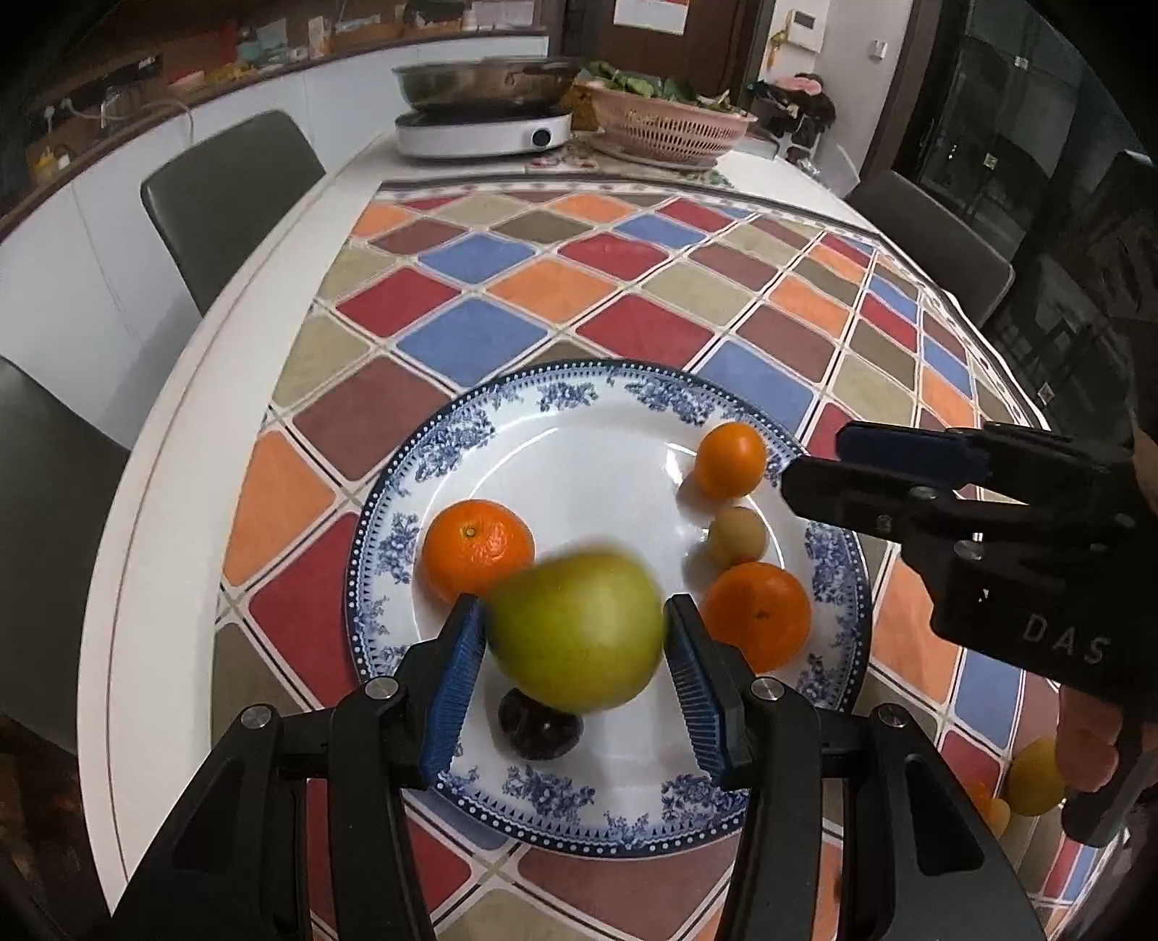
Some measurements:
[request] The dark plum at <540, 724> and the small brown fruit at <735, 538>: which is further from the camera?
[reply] The small brown fruit, it's more distant.
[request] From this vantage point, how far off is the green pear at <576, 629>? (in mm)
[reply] It's roughly 88 millimeters from the lens.
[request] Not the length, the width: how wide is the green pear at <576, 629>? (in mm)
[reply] It's about 42 millimeters across.
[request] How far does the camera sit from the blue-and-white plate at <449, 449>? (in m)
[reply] That's 0.187 meters.
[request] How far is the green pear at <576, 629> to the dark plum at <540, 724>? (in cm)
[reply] Around 5.3 centimeters.
